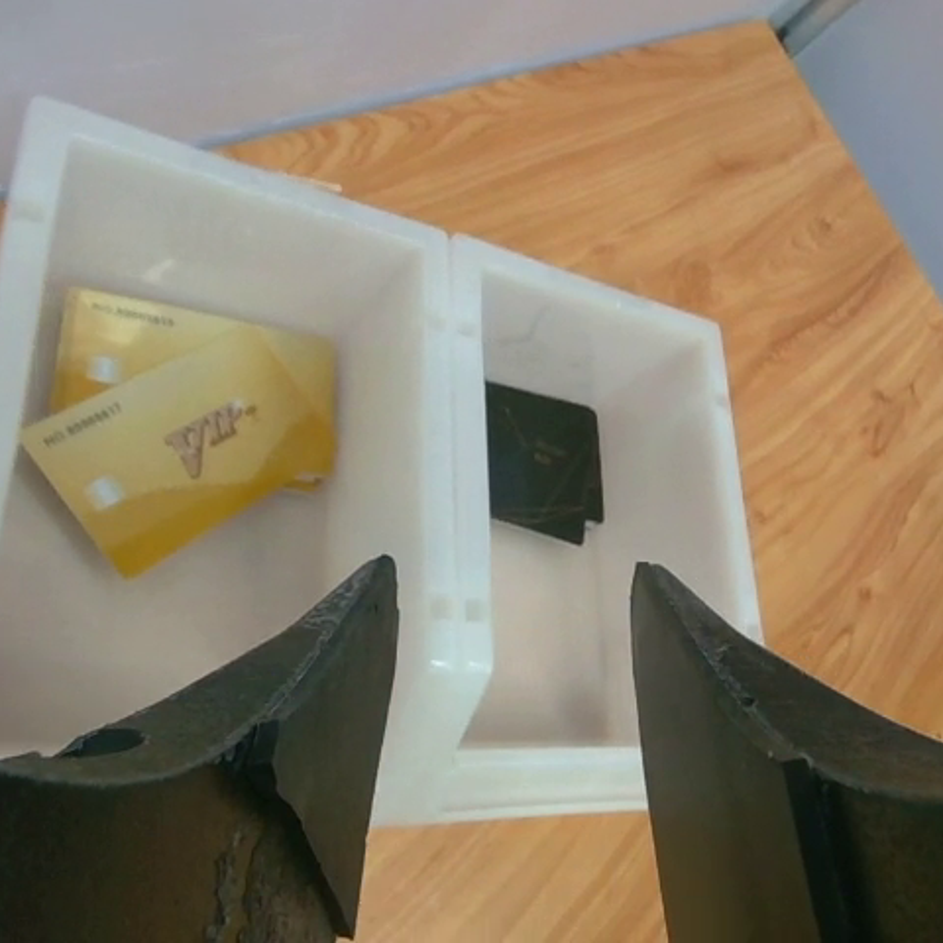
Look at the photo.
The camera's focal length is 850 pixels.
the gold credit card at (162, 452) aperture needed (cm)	5.4
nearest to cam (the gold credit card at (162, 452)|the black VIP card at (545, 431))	gold credit card
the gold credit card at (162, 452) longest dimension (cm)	10.2
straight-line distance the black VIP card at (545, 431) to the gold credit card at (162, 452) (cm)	14.9
